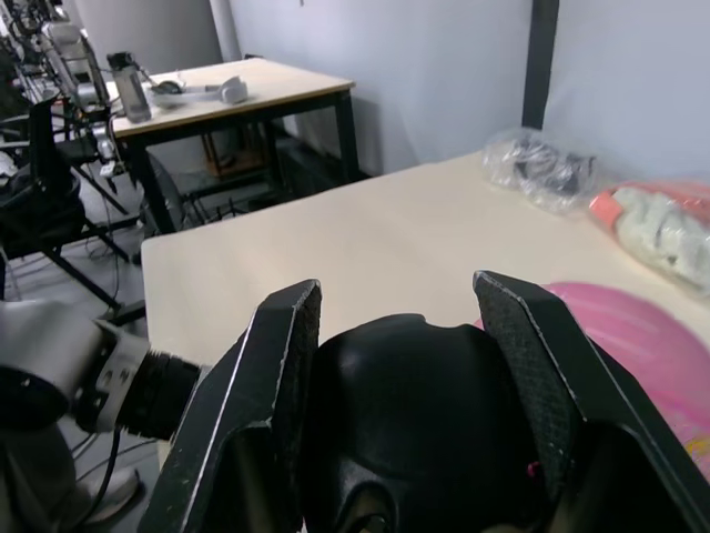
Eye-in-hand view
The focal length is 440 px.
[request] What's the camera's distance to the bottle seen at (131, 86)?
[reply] Roughly 135.3 cm
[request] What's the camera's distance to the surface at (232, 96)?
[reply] Roughly 149.1 cm
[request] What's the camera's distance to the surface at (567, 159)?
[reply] Roughly 72.2 cm
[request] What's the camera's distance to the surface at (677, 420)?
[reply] Roughly 23.4 cm
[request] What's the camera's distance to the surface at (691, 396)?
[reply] Roughly 23.8 cm
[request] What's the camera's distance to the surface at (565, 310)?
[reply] Roughly 7.2 cm
